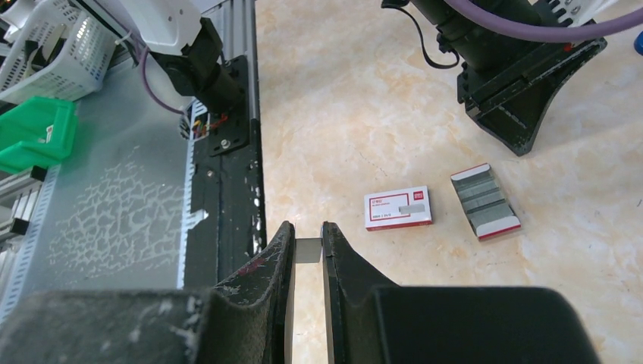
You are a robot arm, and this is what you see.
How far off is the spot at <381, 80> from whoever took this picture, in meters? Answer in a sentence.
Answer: From where the picture was taken, the spot at <381, 80> is about 0.442 meters away.
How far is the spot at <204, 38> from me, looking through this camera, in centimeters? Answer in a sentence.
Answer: Measured from the camera, the spot at <204, 38> is 42.6 centimeters away.
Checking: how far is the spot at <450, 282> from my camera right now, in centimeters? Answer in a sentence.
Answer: The spot at <450, 282> appears at a camera distance of 30.6 centimeters.
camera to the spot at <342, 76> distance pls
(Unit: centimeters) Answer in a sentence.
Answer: The spot at <342, 76> lies at roughly 47.5 centimeters from the camera.
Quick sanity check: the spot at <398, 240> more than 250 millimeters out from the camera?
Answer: yes
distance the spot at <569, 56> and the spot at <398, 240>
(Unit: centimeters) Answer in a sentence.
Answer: The spot at <398, 240> lies at a distance from the spot at <569, 56> of about 21.0 centimeters.
